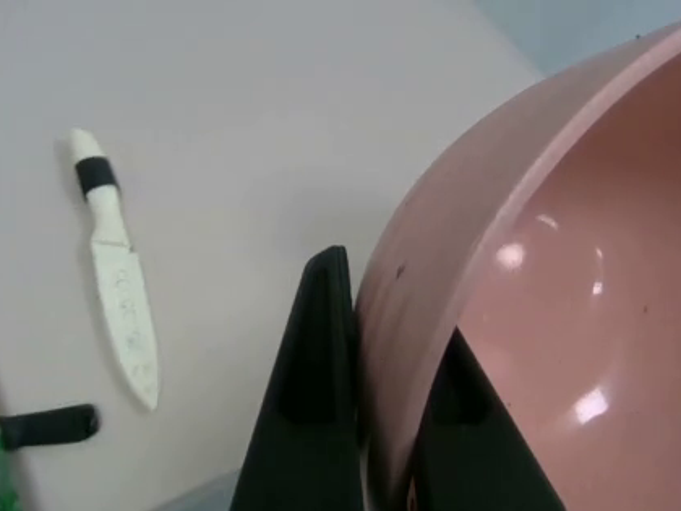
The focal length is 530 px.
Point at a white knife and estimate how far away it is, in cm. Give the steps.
Pixel: (117, 260)
Opposite edges: (96, 272), (138, 263)
Span in the image = √((138 − 96)² + (272 − 263)²) = 43 px
Real span ≈ 2.6 cm
Depth = focal length × real span / span in the image = 530 × 2.6 / 43 = 32.0 cm
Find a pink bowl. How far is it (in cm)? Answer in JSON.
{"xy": [616, 229], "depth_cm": 15.0}
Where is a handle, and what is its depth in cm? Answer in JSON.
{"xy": [65, 424], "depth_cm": 27.3}
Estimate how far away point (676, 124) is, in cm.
12.3
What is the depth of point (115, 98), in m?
0.422
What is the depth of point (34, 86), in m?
0.401
